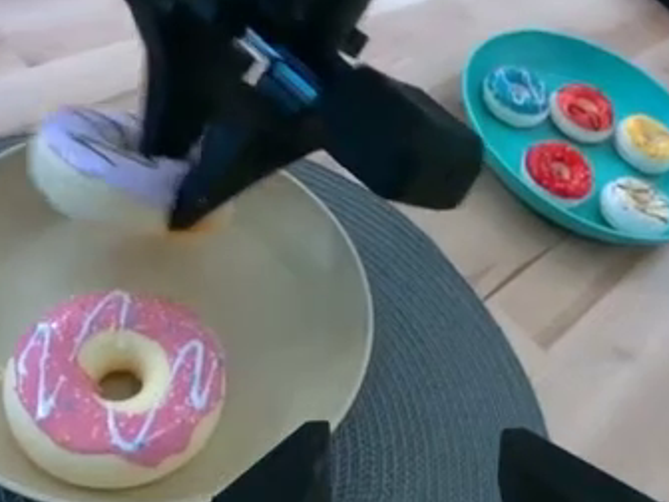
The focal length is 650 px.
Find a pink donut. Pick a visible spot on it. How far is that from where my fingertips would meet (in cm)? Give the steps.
Where the fingertips would meet: at (426, 454), depth ~ 11.0 cm
Pink donut: at (106, 443), depth ~ 23.5 cm
Forward = object depth - fingertip depth = 23.5 - 11.0 = 12.5 cm
Right of the fingertips ~ -10.5 cm
Down from the fingertips ~ 1.8 cm
Straight-line distance = sqrt(forward**2 + right**2 + down**2) = sqrt(12.5**2 + (-10.5)**2 + 1.8**2) = 16.4 cm
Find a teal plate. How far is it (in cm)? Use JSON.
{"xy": [566, 58], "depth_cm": 48.9}
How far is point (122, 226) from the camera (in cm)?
25.9
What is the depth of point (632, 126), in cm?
46.6
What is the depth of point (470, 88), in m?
0.44
